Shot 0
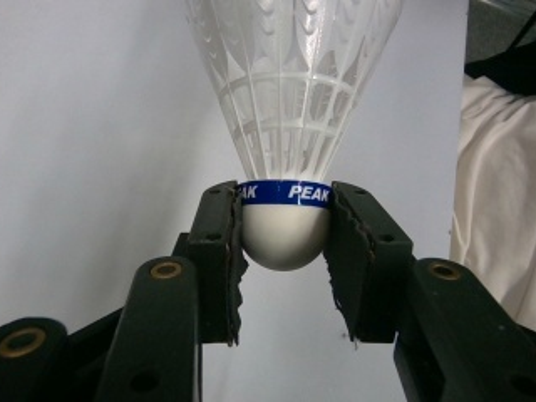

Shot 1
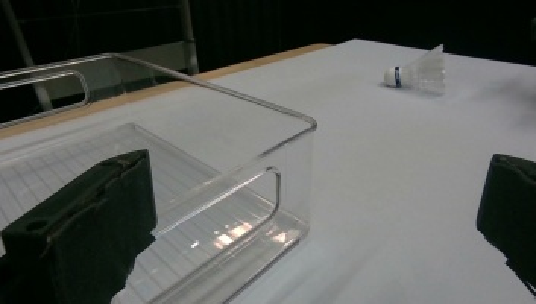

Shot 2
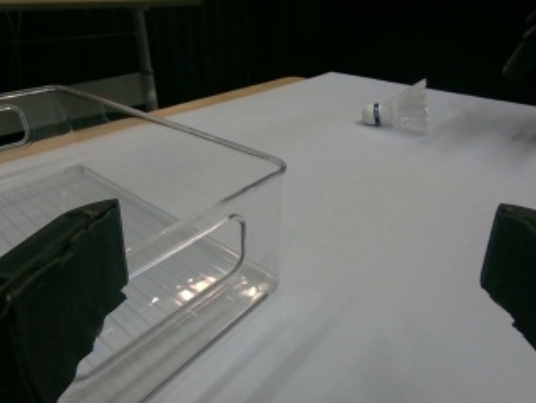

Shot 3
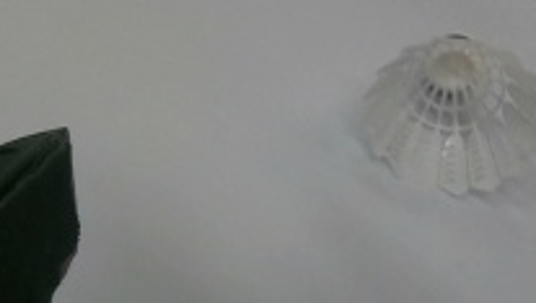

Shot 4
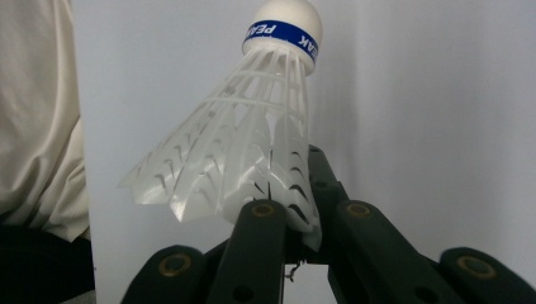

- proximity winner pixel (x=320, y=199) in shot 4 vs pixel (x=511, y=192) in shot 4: pixel (x=320, y=199) in shot 4
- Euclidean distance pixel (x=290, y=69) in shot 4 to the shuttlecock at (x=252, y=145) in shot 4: 2.2 centimeters
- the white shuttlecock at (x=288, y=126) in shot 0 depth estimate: 8.1 centimeters
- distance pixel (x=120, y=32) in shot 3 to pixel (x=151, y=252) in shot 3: 11.6 centimeters
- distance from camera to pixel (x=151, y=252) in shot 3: 18.9 centimeters
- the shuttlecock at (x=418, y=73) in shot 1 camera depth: 43.8 centimeters
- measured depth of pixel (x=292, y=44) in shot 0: 7.7 centimeters
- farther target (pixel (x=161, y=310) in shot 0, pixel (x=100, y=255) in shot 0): pixel (x=100, y=255) in shot 0
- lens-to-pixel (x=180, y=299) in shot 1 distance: 14.9 centimeters
